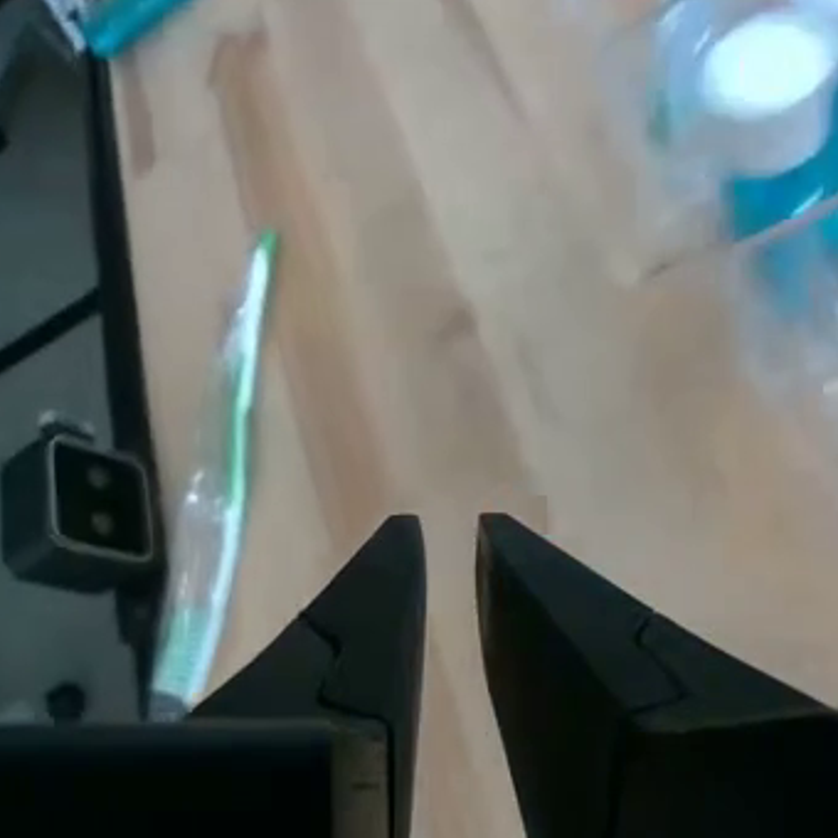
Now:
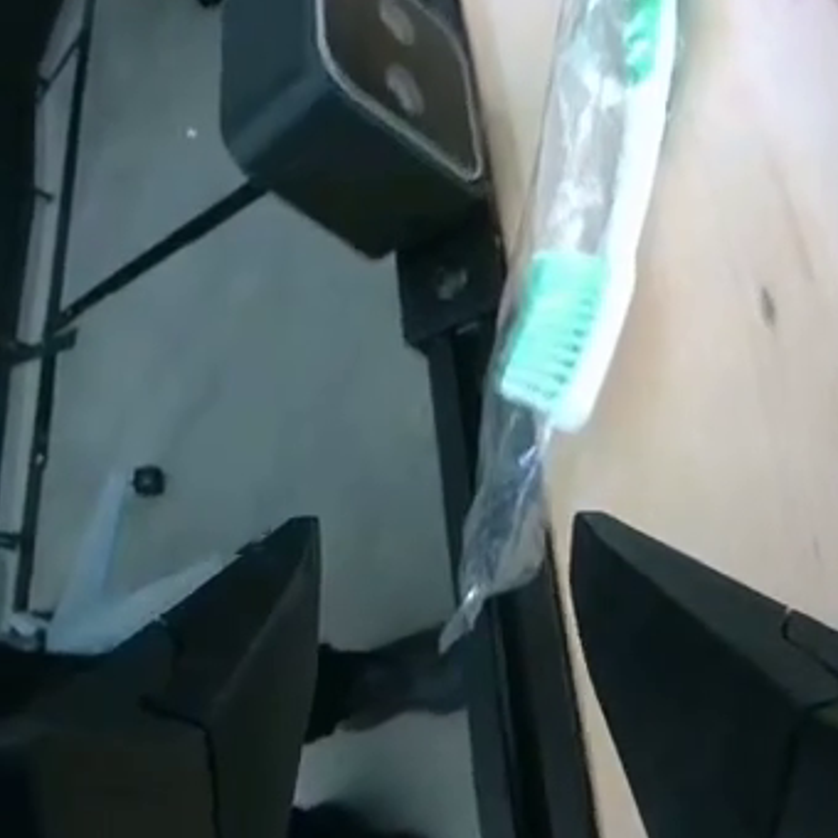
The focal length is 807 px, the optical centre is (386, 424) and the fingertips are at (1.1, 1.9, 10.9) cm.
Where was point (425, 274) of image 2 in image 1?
[129, 603]
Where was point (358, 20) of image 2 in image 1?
[76, 488]
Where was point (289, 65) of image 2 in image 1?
[37, 527]
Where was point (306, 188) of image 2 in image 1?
[54, 578]
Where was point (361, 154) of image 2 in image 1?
[82, 566]
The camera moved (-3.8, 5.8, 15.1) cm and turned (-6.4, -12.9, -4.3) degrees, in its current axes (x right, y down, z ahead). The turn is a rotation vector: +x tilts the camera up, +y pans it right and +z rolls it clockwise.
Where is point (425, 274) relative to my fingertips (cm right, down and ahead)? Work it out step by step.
Same point in image 1: (129, 603)
Lens distortion: small
Without the rotation = (129, 603) rotated by (6.4, 12.9, 4.3) degrees = (313, 492)
Disparity in y = 492 - 274 = 218 px
Pixels from centre = 492 - 424 = 68 px
Depth = (focal length * move down - pixels from centre * move ahead) / disparity = (807 * 5.8 - 68 * 15.1) / 218 = (4680.6 - 1026.8) / 218 = 3653.8 / 218 = 16.8 cm
Right of the camera = (x - centre x) * depth / focal length = (425 - 386) * 16.8 / 807 = 0.8 cm
Down from the camera = (y - centre y) * depth / focal length = (274 - 424) * 16.8 / 807 = -3.1 cm
From the fingertips = (right, down, depth) - fingertips = (0.8, -3.1, 16.8) - (1.1, 1.9, 10.9) = (-0.3, -5.0, 5.9) cm
Is that point where the fingertips would close? no
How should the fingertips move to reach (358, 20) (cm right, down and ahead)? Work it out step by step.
Same point in image 1: (76, 488)
Lens distortion: small
Without the rotation = (76, 488) rotated by (6.4, 12.9, 4.3) degrees = (271, 381)
Disparity in y = 381 - 20 = 361 px
Pixels from centre = 381 - 424 = -43 px
Depth = (focal length * move down - pixels from centre * move ahead) / disparity = (807 * 5.8 - (-43) * 15.1) / 361 = (4680.6 - (-649.3)) / 361 = 5329.9 / 361 = 14.8 cm
Right of the camera = (x - centre x) * depth / focal length = (358 - 386) * 14.8 / 807 = -0.5 cm
Down from the camera = (y - centre y) * depth / focal length = (20 - 424) * 14.8 / 807 = -7.4 cm
From the fingertips = (right, down, depth) - fingertips = (-0.5, -7.4, 14.8) - (1.1, 1.9, 10.9) = (-1.6, -9.3, 3.9) cm
Is that point where the fingertips would close? no
